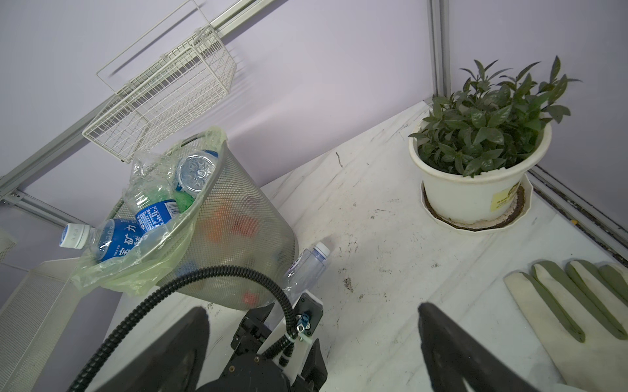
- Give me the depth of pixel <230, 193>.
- 33.8 cm
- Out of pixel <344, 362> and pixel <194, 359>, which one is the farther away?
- pixel <344, 362>
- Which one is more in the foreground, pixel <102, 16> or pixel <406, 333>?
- pixel <406, 333>
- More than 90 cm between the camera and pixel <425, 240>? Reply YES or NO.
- NO
